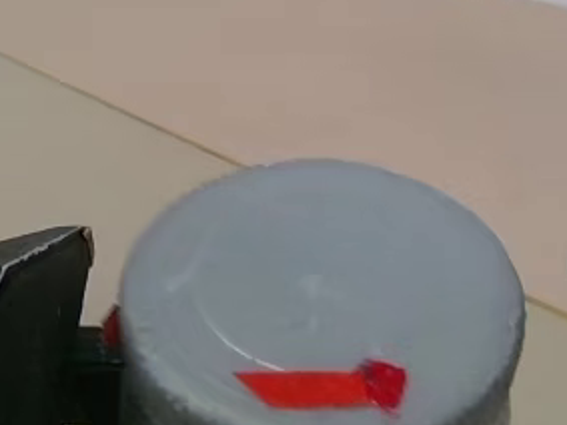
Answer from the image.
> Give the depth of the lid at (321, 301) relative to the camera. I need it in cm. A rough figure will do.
8
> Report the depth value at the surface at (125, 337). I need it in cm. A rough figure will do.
9
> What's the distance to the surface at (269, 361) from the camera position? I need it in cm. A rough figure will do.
8
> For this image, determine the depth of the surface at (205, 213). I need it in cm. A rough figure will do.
10
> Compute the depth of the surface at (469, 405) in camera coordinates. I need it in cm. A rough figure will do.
8
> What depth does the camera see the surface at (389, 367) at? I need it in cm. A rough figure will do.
8
